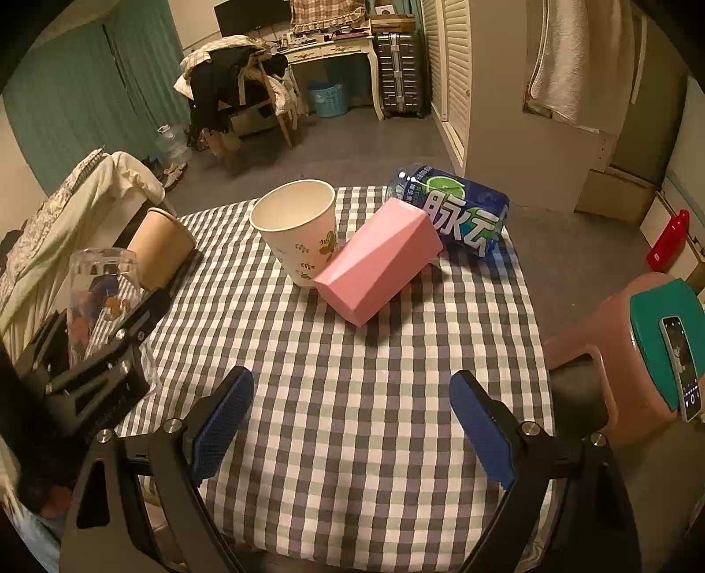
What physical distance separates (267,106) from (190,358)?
88.18 inches

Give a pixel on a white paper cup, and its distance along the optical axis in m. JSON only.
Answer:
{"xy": [300, 229], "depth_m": 0.194}

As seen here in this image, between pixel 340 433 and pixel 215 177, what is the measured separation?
202.1 centimetres

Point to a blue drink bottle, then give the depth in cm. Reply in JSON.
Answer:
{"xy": [454, 207], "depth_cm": 21.5}

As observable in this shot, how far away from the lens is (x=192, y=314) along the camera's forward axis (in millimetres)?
269

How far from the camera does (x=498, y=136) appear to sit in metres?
0.80

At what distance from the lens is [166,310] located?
14.9 cm

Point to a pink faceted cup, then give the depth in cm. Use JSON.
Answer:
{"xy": [379, 260], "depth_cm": 19.8}

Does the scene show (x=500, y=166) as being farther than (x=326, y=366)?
Yes

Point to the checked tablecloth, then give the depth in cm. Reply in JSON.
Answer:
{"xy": [361, 353], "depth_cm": 21.4}

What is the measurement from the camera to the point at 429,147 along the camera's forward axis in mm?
1438

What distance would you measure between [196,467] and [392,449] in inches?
5.69

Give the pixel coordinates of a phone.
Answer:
[679,357]

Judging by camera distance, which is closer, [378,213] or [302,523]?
[302,523]

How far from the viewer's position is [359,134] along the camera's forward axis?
167.1 centimetres

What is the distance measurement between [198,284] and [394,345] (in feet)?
0.79

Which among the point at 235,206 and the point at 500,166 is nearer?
the point at 235,206

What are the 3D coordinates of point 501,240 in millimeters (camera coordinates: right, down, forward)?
(159, -59, 257)

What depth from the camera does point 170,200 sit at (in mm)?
1634

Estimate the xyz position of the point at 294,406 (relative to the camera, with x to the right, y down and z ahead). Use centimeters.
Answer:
(-4.6, 8.6, 19.6)

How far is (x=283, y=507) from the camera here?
0.15 metres

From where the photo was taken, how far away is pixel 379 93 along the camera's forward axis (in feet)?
5.40
